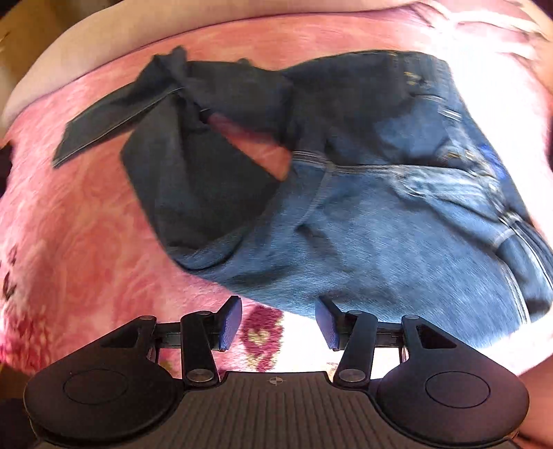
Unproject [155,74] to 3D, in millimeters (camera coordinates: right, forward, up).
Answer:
(-208, 374, 301)

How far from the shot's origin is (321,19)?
1.567ft

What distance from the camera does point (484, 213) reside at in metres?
0.226

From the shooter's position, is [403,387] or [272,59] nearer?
[403,387]

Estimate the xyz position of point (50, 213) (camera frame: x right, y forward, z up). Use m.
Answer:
(-0.395, 0.343, 0.042)

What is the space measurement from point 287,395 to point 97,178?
439 mm

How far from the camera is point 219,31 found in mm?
499

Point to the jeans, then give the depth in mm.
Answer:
[380, 225], 240 mm

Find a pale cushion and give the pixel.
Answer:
(69,52)

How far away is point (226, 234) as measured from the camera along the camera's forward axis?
0.841 feet

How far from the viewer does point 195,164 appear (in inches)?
11.99

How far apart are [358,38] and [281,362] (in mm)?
641

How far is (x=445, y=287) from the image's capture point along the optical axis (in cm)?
20.6

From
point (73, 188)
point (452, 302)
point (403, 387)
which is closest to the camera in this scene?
point (403, 387)

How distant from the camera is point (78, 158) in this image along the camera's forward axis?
380mm

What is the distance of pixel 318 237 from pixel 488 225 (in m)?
0.215

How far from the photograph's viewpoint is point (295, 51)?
42.7 centimetres

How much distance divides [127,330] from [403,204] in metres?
0.267

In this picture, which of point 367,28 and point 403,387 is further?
point 367,28
